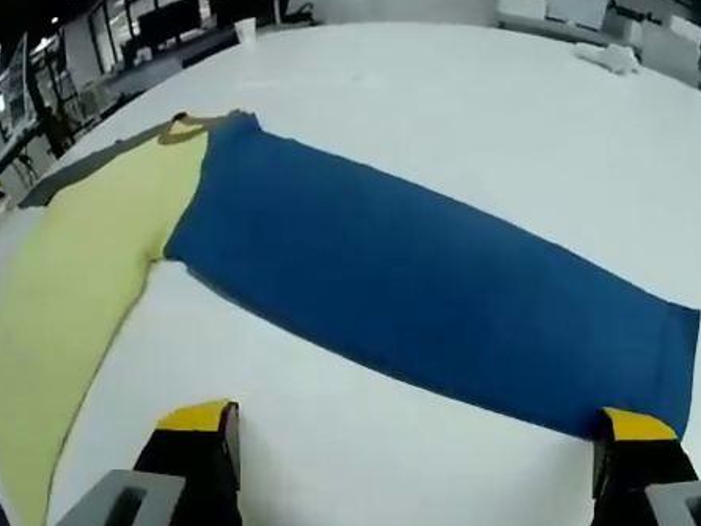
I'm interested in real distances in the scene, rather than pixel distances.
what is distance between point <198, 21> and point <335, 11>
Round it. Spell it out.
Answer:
one hundred forty-two centimetres
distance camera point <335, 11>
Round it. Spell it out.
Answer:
one hundred eighty-four centimetres
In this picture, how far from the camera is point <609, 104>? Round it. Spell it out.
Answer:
twenty-nine centimetres
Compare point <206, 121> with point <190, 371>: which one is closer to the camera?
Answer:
point <190, 371>
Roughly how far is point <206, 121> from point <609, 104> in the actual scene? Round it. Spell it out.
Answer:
fifty-one centimetres
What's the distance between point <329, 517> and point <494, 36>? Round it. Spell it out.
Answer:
eighty-five centimetres
